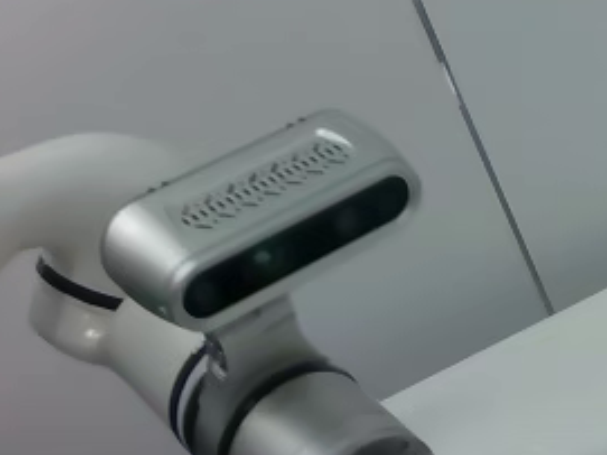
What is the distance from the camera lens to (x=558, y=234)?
37.38 inches

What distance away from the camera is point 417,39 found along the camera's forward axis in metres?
0.920

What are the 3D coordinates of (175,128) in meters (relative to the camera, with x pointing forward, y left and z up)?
(0.933, 0.085, 0.067)

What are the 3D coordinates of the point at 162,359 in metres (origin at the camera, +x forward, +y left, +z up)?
(0.528, 0.053, -0.050)

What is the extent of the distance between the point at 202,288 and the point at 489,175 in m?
0.531

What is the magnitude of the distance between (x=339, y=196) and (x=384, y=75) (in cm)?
48.2

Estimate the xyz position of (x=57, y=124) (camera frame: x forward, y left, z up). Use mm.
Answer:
(931, 162, 69)

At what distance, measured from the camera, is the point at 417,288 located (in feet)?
3.143

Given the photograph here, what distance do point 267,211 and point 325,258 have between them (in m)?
0.029

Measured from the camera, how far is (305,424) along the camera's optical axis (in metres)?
0.474

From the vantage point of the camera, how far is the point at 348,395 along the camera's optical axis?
49.0cm

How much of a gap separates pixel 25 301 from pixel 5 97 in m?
0.139

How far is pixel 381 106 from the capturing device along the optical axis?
93.1 cm

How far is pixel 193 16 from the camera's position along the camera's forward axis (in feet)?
3.008

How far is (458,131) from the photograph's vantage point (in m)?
0.934

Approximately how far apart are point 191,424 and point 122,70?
17.99 inches

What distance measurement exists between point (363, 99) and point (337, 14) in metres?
0.061

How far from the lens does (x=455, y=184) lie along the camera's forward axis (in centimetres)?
94.3
